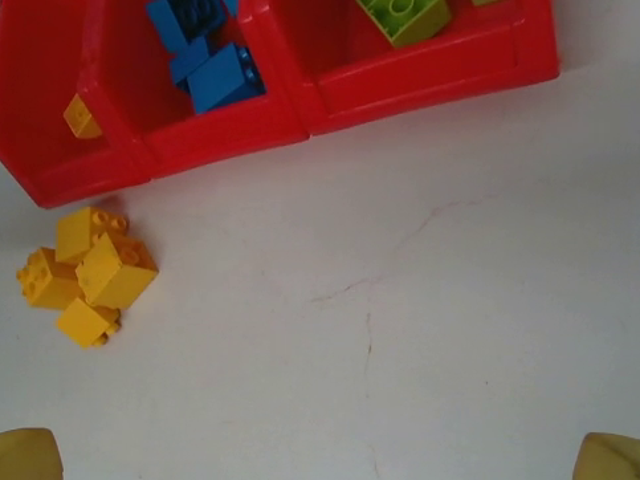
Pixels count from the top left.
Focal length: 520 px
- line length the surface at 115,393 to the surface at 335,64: 25.7 cm.
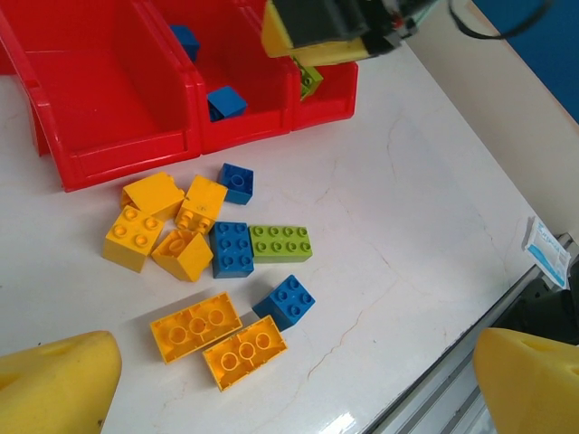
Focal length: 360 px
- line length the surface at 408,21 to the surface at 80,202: 29.4 cm.
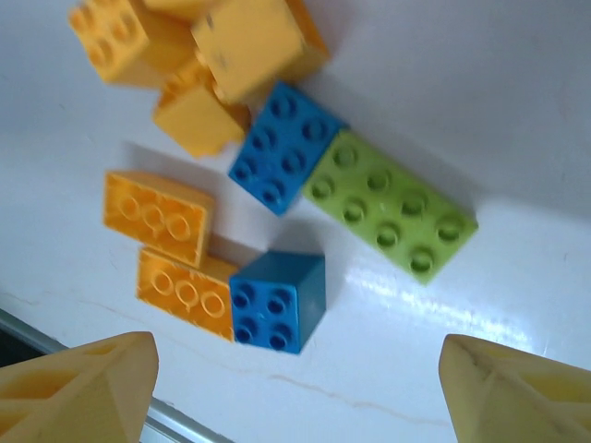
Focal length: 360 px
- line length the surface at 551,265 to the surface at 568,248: 0.9 cm.
